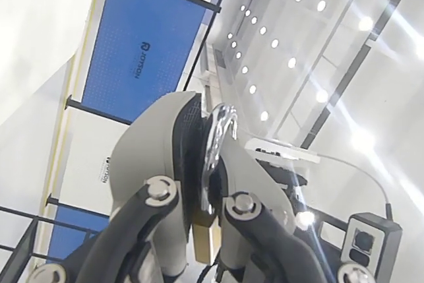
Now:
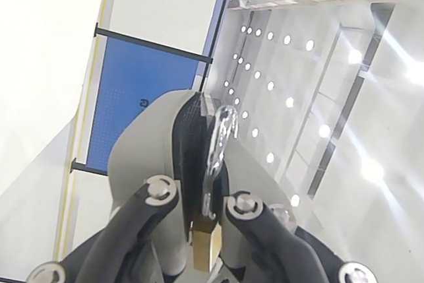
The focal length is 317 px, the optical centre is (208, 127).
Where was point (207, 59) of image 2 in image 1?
[215, 7]
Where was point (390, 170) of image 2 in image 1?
[380, 142]
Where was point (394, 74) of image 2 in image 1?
[402, 48]
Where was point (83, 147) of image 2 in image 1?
[79, 85]
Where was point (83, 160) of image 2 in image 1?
[78, 98]
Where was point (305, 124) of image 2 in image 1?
[304, 87]
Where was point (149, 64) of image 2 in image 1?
[153, 6]
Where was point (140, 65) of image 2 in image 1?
[144, 6]
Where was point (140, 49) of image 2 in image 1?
out of view
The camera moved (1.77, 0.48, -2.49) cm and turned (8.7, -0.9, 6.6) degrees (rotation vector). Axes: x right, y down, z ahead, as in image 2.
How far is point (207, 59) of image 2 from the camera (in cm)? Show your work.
Match in image 1: (215, 7)
Lens distortion: small
With the camera's turn undone = (215, 7) rotated by (-8.7, 0.9, -6.6) degrees = (209, 59)
Disparity in x = 209 - 207 = 2 px, too small to triangulate
Estimated depth: about 324.3 cm
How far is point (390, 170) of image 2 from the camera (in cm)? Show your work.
Match in image 1: (380, 142)
Lens distortion: small
With the camera's turn undone = (380, 142) rotated by (-8.7, 0.9, -6.6) degrees = (392, 170)
Disparity in x = 392 - 390 = 2 px, too small to triangulate
Estimated depth: about 812.9 cm
